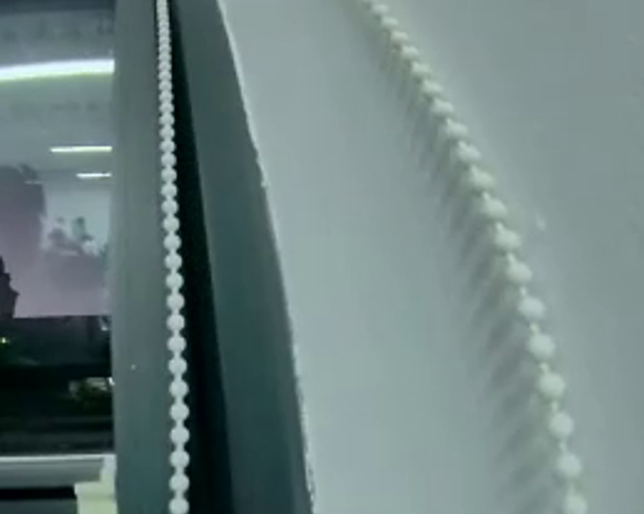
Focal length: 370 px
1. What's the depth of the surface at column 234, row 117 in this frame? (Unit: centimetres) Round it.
19
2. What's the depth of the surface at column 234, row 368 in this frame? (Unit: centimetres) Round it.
13
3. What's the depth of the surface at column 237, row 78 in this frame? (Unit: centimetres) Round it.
20
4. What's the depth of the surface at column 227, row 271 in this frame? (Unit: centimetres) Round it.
15
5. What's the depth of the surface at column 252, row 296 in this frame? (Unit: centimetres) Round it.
15
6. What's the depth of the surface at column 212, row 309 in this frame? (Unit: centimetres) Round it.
14
